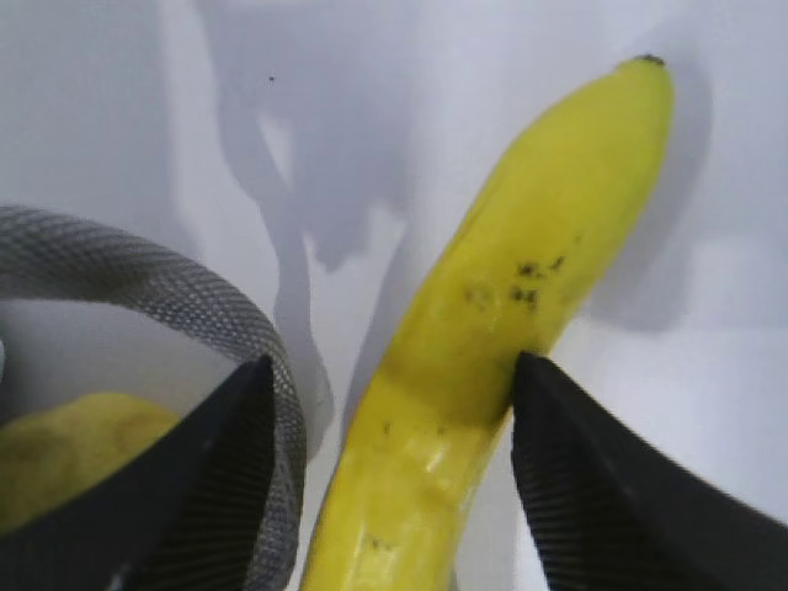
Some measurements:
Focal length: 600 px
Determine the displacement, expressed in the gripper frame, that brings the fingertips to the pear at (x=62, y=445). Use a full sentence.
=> I can touch the pear at (x=62, y=445) with my fingertips by moving 8.0 centimetres left, 2.6 centimetres down and 2.0 centimetres forward.
